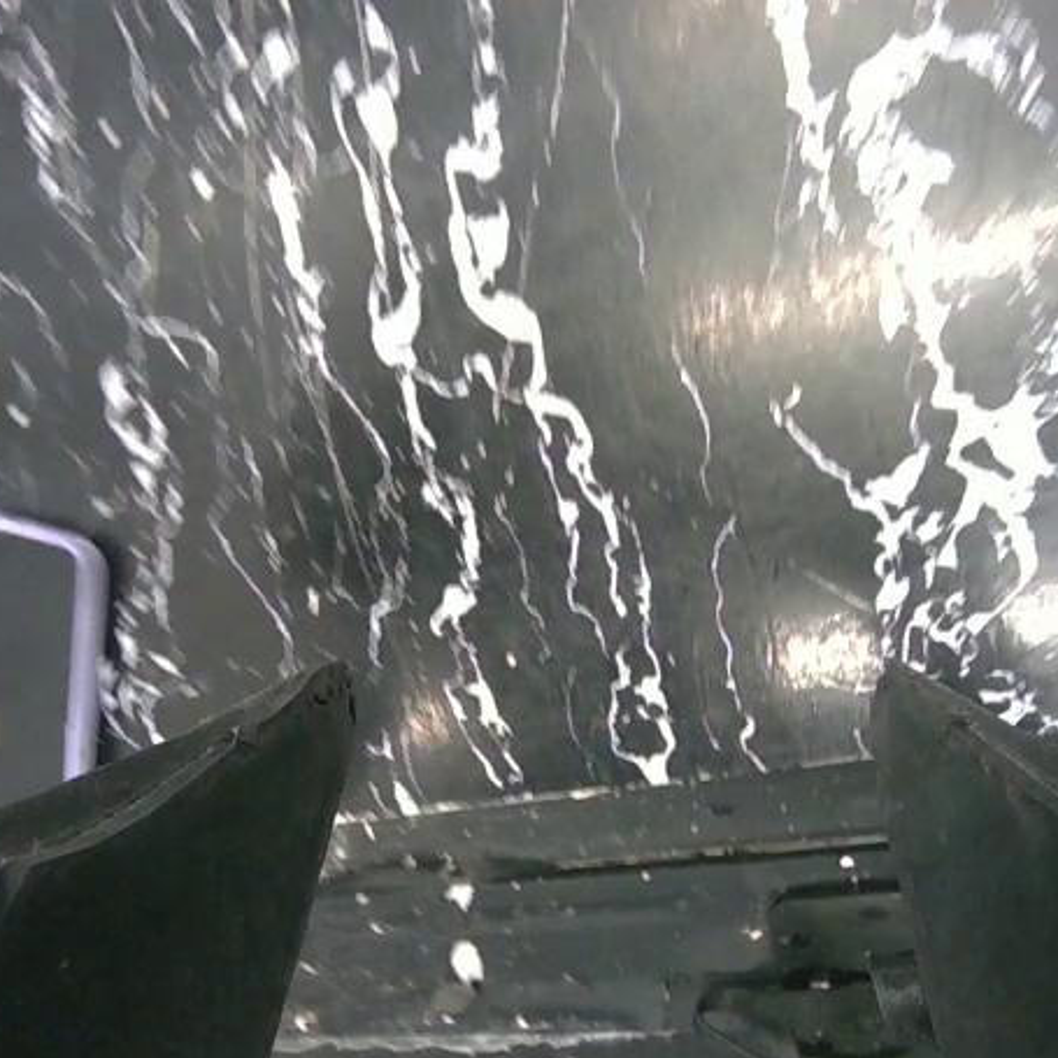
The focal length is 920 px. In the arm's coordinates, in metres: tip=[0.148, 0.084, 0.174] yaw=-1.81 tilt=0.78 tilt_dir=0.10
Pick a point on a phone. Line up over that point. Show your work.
Phone: pixel (24, 594)
Spot straight below the gripper: (766, 562)
Offset right in the picture ≈ -0.324 m
Offset up in the picture ≈ -0.027 m
Picture right, in the arm's axes = (cos(yaw), sin(yaw)) = (cos(-1.81), sin(-1.81)) = (-0.237, -0.972)
Picture up, in the arm's axes = (-sin(yaw), cos(yaw)) = (0.972, -0.237)
Move = offset right * picture right + offset up * picture up = -0.324 * (-0.237, -0.972) + (-0.027) * (0.972, -0.237) = (0.051, 0.321) m
Goal = tip + move = (0.148, 0.084) + (0.051, 0.321) = (0.199, 0.405) m
Length of the move = sqrt(0.051^2 + 0.321^2) = 0.325 m
Lined up before moving (within 0.02 m)? 0.325 >= 0.02, so no
